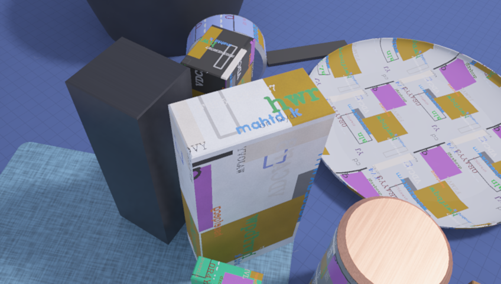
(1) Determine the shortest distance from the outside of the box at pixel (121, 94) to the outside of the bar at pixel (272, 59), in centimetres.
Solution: 19.6
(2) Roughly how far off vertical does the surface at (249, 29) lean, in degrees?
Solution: 58
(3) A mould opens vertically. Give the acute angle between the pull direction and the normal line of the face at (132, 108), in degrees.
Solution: 0
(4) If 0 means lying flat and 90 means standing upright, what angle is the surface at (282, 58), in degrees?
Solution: 0
